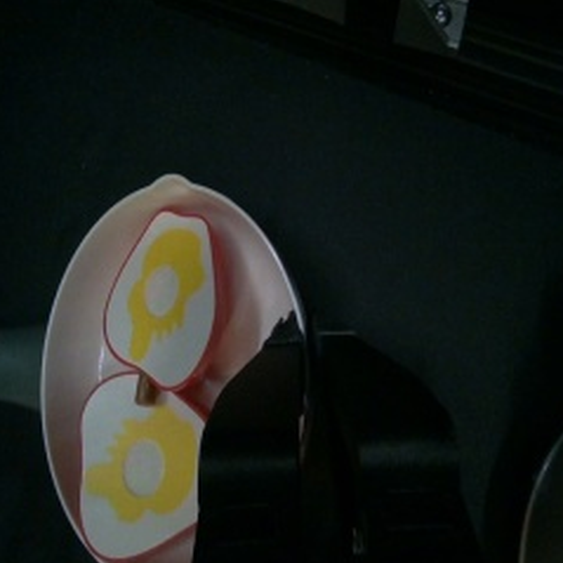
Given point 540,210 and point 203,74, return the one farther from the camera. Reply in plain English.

Point 203,74 is further.

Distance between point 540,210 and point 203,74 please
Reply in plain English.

166 mm or so.

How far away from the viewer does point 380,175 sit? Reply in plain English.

Roughly 169 mm.

